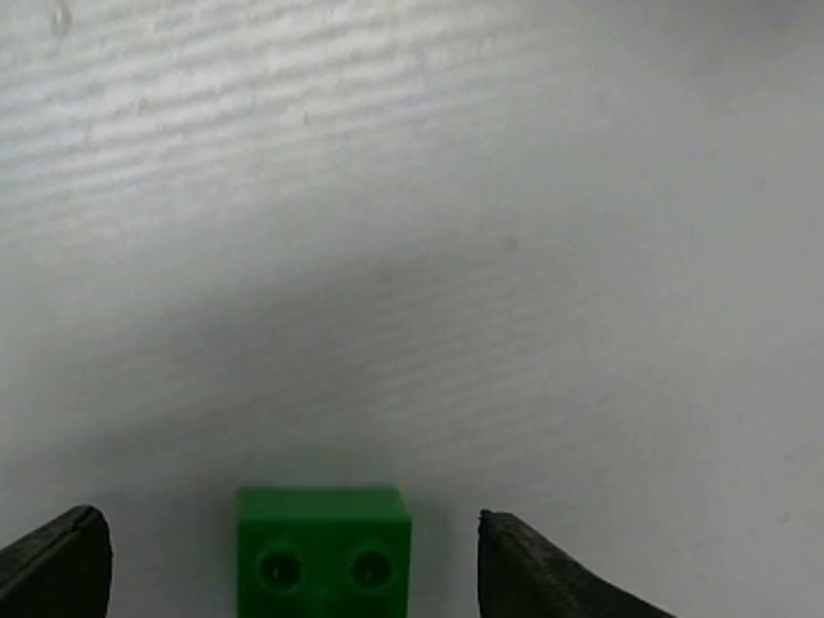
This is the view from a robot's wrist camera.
> Left/right offset of the small green brick with respect to the end effector (millimetres)? Leave out the unit. Use signs: + is right.
6
